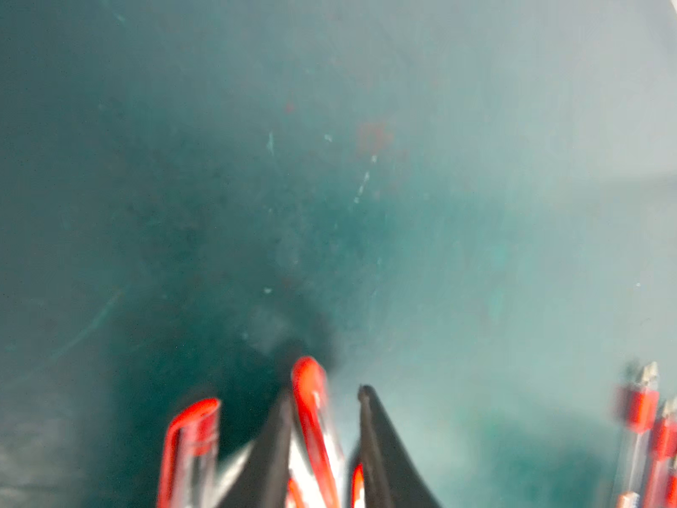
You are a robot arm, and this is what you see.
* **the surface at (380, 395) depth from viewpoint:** 119mm
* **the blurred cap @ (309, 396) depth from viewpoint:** 97mm
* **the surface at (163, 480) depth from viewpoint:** 78mm
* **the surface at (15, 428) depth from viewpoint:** 64mm
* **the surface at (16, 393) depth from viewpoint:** 64mm
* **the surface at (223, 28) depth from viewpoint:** 83mm
